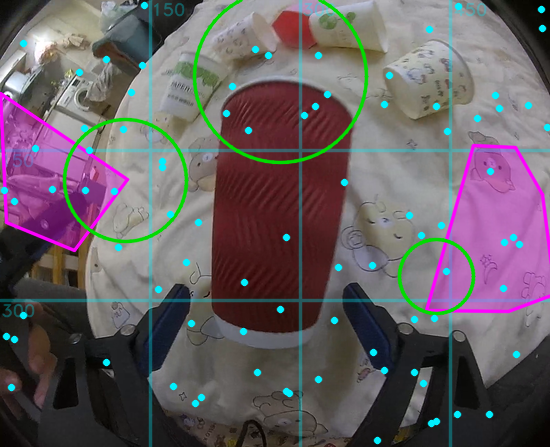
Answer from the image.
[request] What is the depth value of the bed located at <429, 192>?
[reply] 12.4 centimetres
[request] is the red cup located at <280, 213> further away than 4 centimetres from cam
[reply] Yes
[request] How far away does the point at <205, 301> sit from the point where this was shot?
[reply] 15.3 centimetres
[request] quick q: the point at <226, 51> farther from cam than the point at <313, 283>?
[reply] Yes
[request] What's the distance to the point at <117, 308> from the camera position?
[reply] 16.8 centimetres
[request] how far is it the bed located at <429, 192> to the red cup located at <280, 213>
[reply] 12.5 centimetres
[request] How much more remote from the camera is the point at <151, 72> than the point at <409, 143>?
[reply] 13.9 centimetres
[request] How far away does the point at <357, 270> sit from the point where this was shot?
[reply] 12.7 centimetres
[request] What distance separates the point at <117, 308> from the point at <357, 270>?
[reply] 22.4 centimetres
